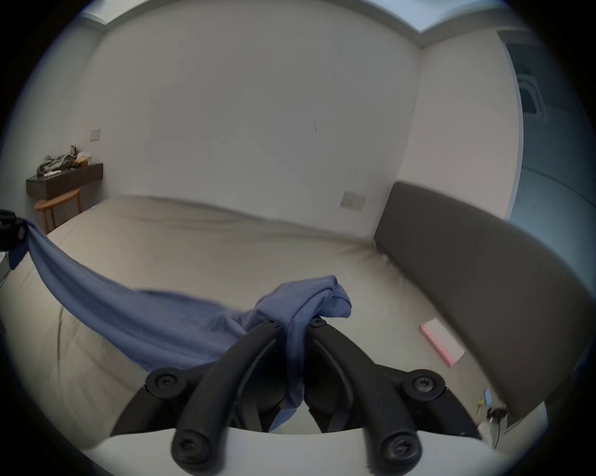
Euclidean distance the surface at (x=328, y=182) to the surface at (x=258, y=103): 26 inches.
depth reading for the surface at (x=386, y=237): 43 inches.
far object the surface at (x=195, y=238) vs the surface at (x=339, y=200): The surface at (x=339, y=200).
more distant: the surface at (x=447, y=297) or the surface at (x=310, y=224): The surface at (x=310, y=224).
